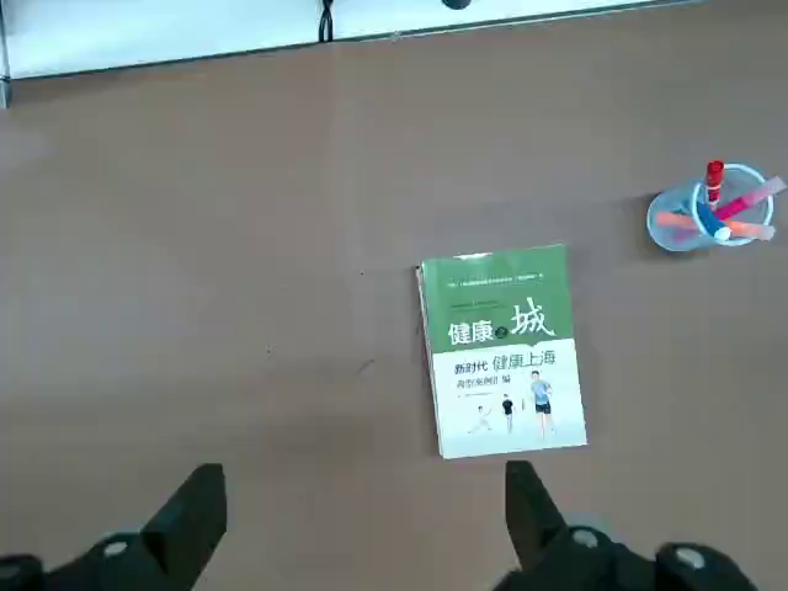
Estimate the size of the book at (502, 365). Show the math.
Real size ~ 23.9 cm
Edges: (490, 253), (512, 453)
Apparent size = sqrt((512 - 490)**2 + (453 - 253)**2) = 201 px
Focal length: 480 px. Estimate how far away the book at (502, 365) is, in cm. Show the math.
Depth = focal length * real size / apparent size = 480 * 23.9 / 201 = 57.1 cm
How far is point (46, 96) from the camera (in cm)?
61.8
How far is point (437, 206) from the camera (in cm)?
61.4
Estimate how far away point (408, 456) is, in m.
0.607
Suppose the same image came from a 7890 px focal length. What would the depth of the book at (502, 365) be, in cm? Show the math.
Depth = focal length * real size / apparent size = 7890 * 23.9 / 201 = 938.2 cm
